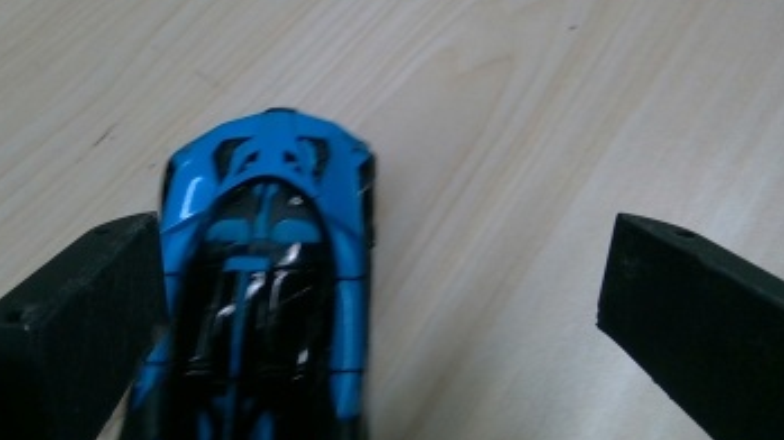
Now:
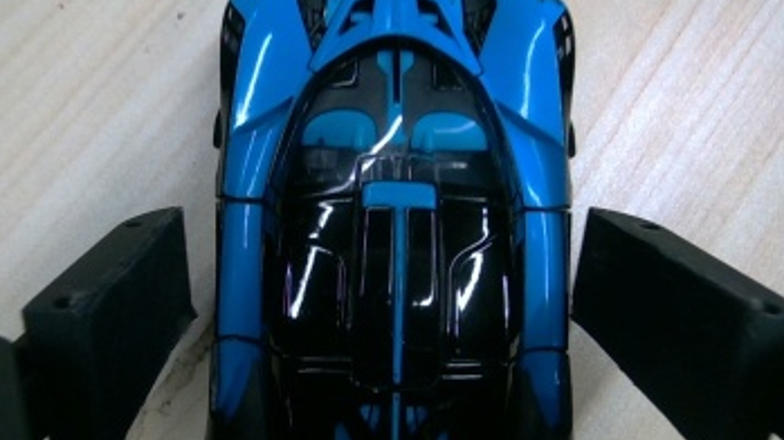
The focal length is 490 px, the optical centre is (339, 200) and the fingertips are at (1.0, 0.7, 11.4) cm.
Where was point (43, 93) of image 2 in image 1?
[59, 214]
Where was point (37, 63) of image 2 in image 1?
[57, 196]
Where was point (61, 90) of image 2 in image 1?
[70, 213]
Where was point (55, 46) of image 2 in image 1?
[70, 185]
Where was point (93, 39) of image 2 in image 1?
[95, 180]
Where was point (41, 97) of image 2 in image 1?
[57, 217]
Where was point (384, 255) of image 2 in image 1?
[230, 298]
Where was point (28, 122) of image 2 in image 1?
[46, 233]
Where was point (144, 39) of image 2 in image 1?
[128, 179]
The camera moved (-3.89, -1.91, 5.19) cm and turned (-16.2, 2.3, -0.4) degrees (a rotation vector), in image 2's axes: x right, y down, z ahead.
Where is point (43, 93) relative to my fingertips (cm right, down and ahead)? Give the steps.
Same point in image 1: (59, 214)
Lens distortion: small, but the shift is too small to rely on once the turn is undone
Depth by eye ≈ 12.1 cm
Right of the camera = (x - centre x) * depth / focal length = (43 - 339) * 12.1 / 490 = -7.3 cm
Down from the camera = (y - centre y) * depth / focal length = (93 - 200) * 12.1 / 490 = -2.6 cm
Offset = (right, down, depth) - fingertips = (-7.3, -2.6, 12.1) - (1.0, 0.7, 11.4) = (-8.3, -3.3, 0.7) cm
Is that point where the fingertips would close? no
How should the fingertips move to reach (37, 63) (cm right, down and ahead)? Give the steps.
Same point in image 1: (57, 196)
Lens distortion: small
With the camera's turn undone = (57, 196) rotated by (16.2, -2.3, 0.4) degrees = (17, 49)
Shift in x = 17 - 37 = -20 px
Pixels from centre = 17 - 339 = -322 px
Depth = (focal length * move right - pixels from centre * move ahead) / shift = (490 * (-3.89) - (-322) * 5.19) / (-20) = (-1906.1 - (-1671.18)) / (-20) = -234.92 / (-20) = 11.7 cm
Right of the camera = (x - centre x) * depth / focal length = (37 - 339) * 11.7 / 490 = -7.2 cm
Down from the camera = (y - centre y) * depth / focal length = (63 - 200) * 11.7 / 490 = -3.3 cm
Offset = (right, down, depth) - fingertips = (-7.2, -3.3, 11.7) - (1.0, 0.7, 11.4) = (-8.2, -4.0, 0.3) cm
Is that point where the fingertips would close? no
